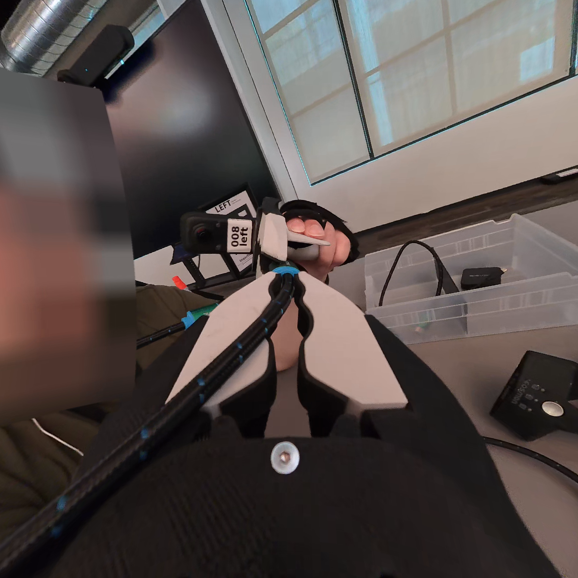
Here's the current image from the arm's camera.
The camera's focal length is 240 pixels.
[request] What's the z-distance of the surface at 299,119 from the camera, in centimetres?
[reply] Its depth is about 253.3 centimetres.
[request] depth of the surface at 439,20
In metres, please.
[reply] I'd estimate 1.957 metres.
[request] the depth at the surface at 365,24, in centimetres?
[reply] About 206.5 centimetres from the camera.
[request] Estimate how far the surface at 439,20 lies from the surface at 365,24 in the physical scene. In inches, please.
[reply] About 22.8 inches.
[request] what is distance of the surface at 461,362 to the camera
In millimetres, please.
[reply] Around 367 millimetres.
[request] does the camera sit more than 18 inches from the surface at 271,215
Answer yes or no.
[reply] no
